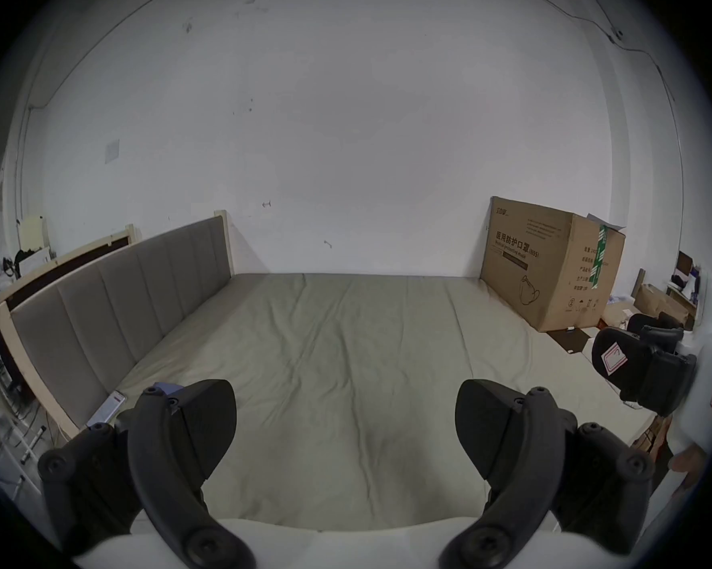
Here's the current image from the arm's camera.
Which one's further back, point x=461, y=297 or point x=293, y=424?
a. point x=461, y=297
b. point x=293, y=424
a.
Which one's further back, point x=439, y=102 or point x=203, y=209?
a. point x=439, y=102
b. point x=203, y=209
b.
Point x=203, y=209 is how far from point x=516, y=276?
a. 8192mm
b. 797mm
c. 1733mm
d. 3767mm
c.
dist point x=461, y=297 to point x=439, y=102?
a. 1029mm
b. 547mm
a.
